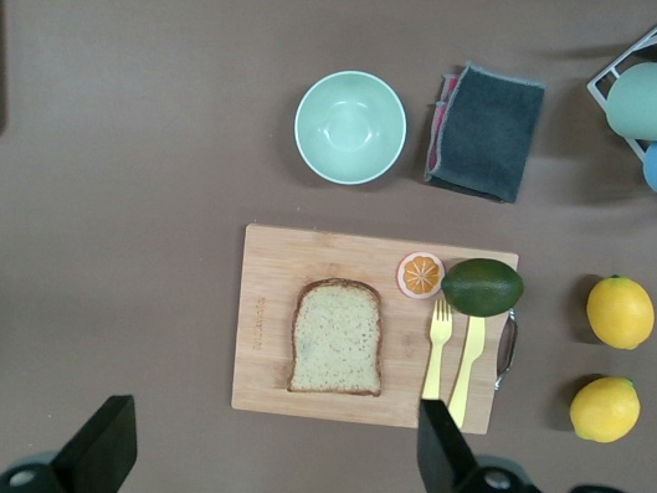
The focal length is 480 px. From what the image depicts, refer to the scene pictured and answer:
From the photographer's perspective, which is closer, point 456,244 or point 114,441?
point 114,441

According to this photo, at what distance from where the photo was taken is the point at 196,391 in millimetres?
621

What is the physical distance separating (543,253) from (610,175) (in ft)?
0.395

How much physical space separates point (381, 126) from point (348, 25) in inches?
4.88

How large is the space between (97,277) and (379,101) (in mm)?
405

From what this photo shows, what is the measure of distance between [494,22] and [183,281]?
47.9 centimetres

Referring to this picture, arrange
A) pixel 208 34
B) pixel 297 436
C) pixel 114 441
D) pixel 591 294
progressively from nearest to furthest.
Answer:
pixel 114 441, pixel 208 34, pixel 591 294, pixel 297 436

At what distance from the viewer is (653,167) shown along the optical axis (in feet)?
1.692

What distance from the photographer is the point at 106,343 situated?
60.9cm

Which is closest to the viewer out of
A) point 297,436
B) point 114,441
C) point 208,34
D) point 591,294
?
point 114,441

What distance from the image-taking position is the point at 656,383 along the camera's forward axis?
2.048 feet

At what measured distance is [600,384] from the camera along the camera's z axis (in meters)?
0.592

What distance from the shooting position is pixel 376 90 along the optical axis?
517 mm

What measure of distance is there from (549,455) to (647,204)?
0.343 m

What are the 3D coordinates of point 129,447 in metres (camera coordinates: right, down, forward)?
(-0.060, 0.060, 0.143)

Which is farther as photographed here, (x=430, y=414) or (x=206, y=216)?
(x=206, y=216)

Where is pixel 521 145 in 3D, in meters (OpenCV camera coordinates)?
(0.221, -0.116, 0.554)

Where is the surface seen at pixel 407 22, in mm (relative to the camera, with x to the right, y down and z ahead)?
(91, -256, 545)

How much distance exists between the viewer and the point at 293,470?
64.2 cm

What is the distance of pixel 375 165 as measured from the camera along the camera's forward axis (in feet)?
1.762

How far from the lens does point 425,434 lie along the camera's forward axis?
0.140 metres

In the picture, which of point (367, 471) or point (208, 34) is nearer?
point (208, 34)

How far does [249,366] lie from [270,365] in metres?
0.027
